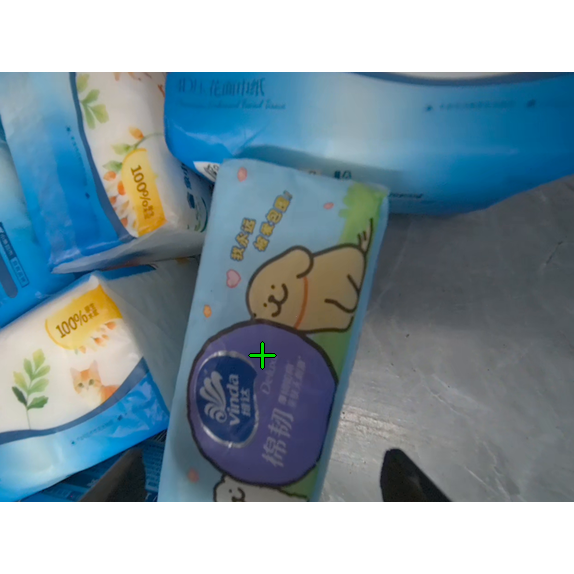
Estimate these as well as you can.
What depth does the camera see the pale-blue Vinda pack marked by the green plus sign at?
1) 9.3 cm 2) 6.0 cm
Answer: 1
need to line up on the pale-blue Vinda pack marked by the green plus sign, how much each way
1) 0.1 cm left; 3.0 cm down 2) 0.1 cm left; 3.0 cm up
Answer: 2
